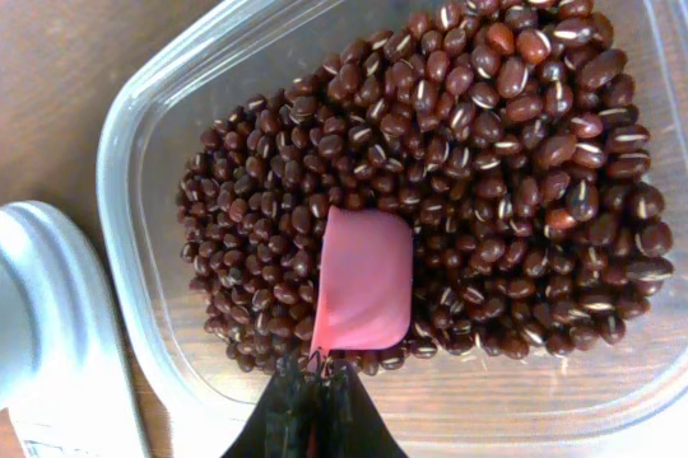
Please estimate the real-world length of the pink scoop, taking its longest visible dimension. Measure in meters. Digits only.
0.036
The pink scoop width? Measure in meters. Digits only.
0.023
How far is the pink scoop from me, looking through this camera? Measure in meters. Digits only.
0.103
